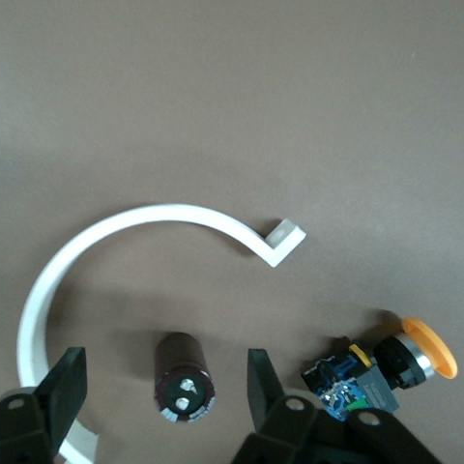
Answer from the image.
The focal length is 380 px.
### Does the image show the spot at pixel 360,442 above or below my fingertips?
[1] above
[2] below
2

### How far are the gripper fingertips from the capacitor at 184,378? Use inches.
0.5 inches

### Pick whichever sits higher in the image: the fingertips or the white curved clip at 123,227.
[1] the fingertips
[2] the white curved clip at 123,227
2

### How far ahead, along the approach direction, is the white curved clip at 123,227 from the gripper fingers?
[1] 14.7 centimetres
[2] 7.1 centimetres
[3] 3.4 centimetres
3

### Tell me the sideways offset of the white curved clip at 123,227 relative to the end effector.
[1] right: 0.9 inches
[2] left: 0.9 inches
2

